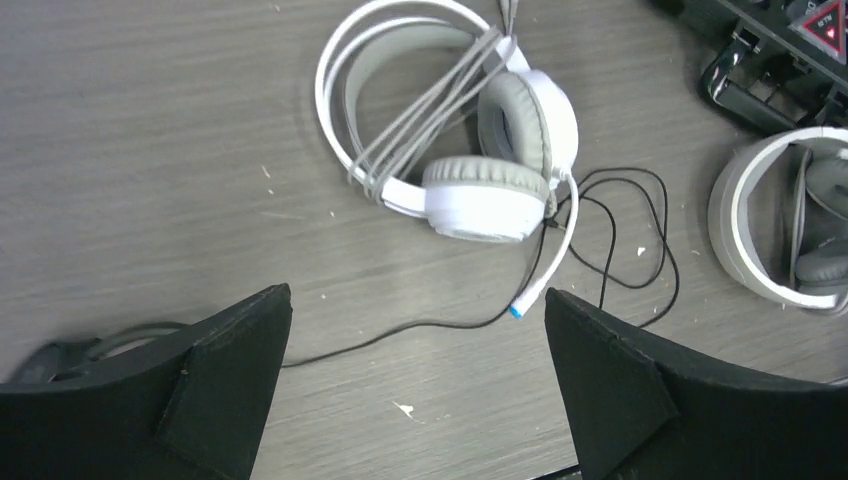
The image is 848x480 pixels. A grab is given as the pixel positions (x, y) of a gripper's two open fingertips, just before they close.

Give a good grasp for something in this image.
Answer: [[527, 240], [560, 278]]

